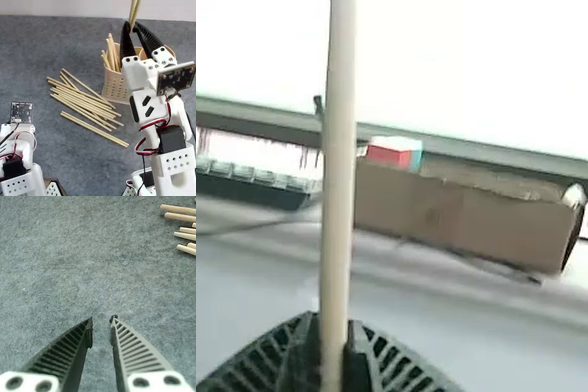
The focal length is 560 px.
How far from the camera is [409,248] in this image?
0.427 metres

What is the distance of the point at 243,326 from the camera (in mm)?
496

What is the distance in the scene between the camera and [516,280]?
40.5 centimetres

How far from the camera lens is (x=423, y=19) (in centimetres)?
75.0

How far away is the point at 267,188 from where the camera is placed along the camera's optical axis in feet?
1.483

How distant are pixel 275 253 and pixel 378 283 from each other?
0.095 metres

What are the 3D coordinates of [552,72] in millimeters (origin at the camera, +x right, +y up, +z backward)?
(207, 159, -744)

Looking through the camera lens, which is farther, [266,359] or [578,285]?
[578,285]

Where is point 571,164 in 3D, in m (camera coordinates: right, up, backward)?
(0.244, 0.042, -0.781)

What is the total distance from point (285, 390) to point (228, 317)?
0.423 m

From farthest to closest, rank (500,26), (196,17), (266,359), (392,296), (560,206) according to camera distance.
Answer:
(196,17)
(500,26)
(392,296)
(560,206)
(266,359)

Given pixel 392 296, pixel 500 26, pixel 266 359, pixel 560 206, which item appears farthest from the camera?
pixel 500 26

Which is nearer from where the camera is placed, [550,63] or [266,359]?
[266,359]

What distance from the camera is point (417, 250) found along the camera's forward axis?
42.5 cm

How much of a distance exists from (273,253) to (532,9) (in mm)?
450

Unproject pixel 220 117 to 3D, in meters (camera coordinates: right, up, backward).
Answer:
(-0.272, 0.124, -0.885)

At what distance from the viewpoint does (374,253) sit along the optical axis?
430 mm

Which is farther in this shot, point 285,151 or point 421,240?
point 285,151

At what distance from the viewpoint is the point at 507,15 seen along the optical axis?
2.354 feet

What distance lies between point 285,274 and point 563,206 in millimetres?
236

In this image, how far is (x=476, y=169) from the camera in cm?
78.5

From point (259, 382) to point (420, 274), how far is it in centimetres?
33.5

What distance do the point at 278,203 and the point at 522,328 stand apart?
0.218 meters
